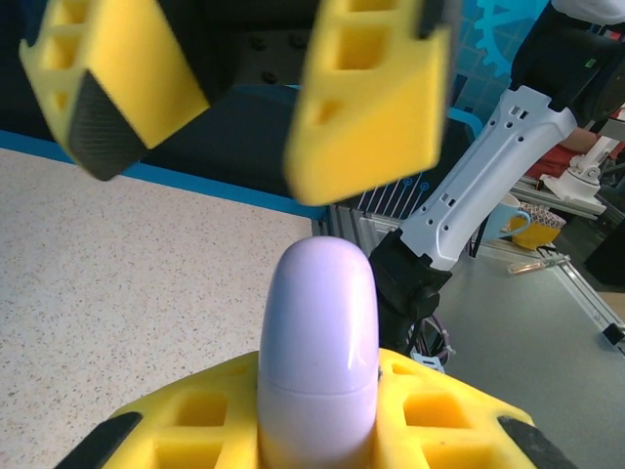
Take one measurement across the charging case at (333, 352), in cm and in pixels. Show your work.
Physical size ≈ 1.9 cm
Edges: (260, 352), (378, 352)
Size in pixels = 378 − 260 = 118 px
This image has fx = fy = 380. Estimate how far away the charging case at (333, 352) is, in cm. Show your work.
Distance = focal length × physical size / size in pixels = 380 × 1.9 / 118 = 6.1 cm
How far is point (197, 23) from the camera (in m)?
0.13
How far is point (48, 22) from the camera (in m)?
0.10
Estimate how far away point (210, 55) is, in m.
0.14
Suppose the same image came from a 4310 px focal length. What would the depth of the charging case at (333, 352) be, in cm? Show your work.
Distance = focal length × physical size / size in pixels = 4310 × 1.9 / 118 = 69.4 cm
